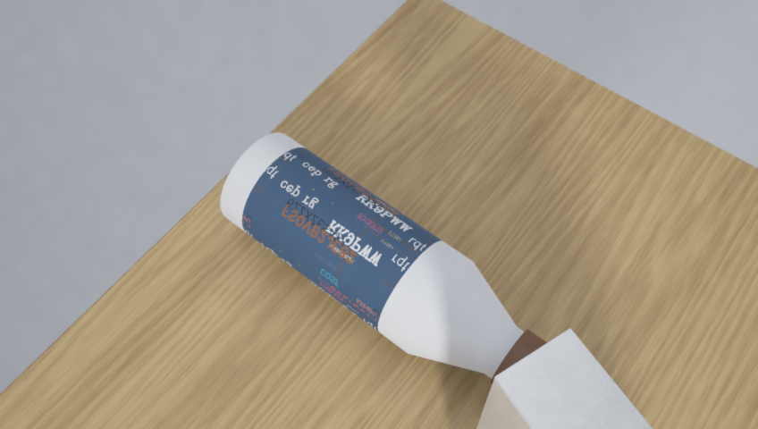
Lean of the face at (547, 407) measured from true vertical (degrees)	90
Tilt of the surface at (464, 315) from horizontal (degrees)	25
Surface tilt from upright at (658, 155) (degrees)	90
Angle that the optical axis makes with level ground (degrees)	59
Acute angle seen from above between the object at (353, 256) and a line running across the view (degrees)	39
